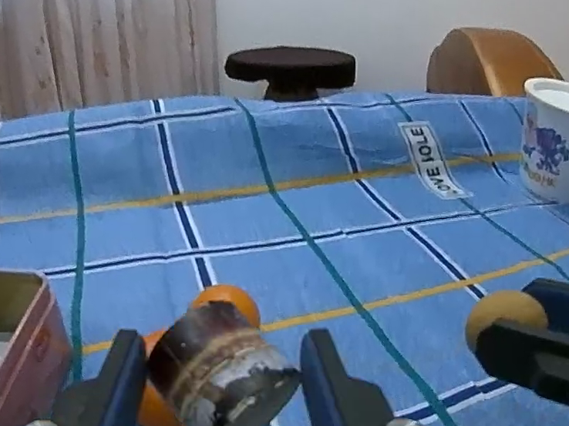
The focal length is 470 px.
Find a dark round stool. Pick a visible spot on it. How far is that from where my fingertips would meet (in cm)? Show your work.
Where the fingertips would meet: at (222, 346), depth ≈ 13.1 cm
Dark round stool: at (294, 73), depth ≈ 195.0 cm
Forward = object depth - fingertip depth = 195.0 - 13.1 = 181.9 cm
Right of the fingertips ≈ 30.7 cm
Down from the fingertips ≈ -68.3 cm
Total distance = sqrt(forward^2 + right^2 + down^2) = sqrt(181.9^2 + 30.7^2 + (-68.3)^2) = 196.7 cm
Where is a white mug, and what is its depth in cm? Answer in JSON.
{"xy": [567, 125], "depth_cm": 31.8}
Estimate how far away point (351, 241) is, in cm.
31.3
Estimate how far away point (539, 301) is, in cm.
13.3
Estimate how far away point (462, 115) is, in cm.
42.4
